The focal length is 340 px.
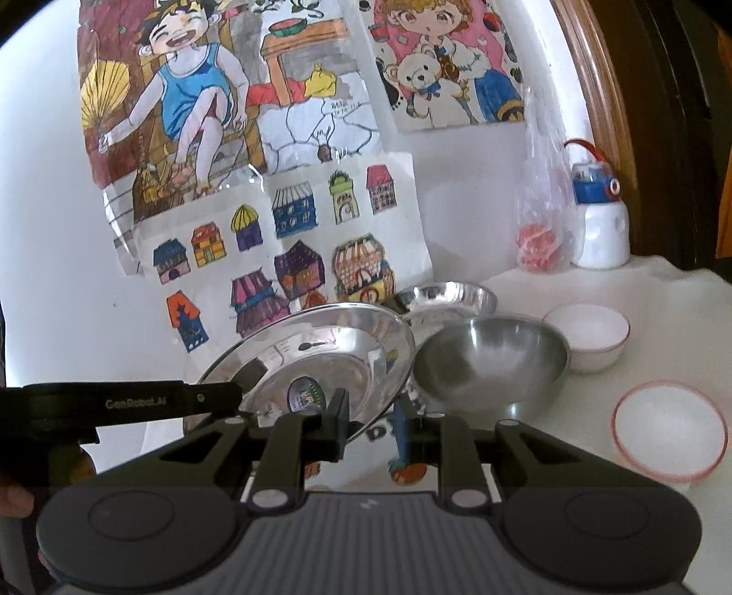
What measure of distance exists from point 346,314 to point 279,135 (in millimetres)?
280

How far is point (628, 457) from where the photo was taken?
162mm

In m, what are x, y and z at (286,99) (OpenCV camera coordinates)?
(-0.104, -0.274, 0.351)

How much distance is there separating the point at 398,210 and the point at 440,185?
2.96 inches

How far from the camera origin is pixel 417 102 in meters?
0.397

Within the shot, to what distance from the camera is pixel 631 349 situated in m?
0.257

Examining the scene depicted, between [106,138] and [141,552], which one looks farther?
[106,138]

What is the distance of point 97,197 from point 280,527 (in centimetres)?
46.3

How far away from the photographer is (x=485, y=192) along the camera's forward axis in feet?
1.547

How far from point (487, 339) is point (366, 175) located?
26.5 centimetres

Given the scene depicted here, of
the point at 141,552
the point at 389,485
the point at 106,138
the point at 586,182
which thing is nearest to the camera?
the point at 141,552

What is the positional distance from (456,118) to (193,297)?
441 mm

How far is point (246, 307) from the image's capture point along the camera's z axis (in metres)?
0.418

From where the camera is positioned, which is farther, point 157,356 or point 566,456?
point 157,356

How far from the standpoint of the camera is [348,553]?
4.2cm

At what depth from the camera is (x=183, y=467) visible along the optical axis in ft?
0.199

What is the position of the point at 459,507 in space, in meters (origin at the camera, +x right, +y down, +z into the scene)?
(0.016, 0.034, 0.052)

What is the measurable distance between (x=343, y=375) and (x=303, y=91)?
359mm

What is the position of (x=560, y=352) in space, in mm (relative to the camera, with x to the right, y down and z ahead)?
(144, 26, 226)

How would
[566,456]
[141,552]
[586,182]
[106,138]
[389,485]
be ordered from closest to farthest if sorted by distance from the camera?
[141,552] → [566,456] → [389,485] → [106,138] → [586,182]

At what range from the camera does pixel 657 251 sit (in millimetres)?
443

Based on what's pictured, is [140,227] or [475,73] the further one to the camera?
[475,73]

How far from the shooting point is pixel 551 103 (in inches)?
17.89
